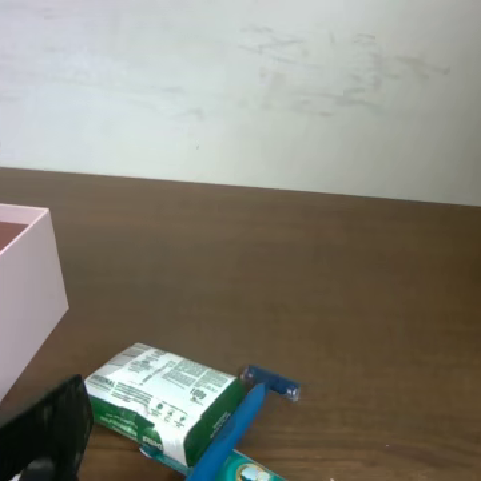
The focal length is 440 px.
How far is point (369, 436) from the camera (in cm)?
28.4
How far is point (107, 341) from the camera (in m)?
0.33
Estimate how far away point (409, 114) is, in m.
0.58
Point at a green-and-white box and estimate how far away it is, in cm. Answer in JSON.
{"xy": [165, 400], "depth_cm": 24.8}
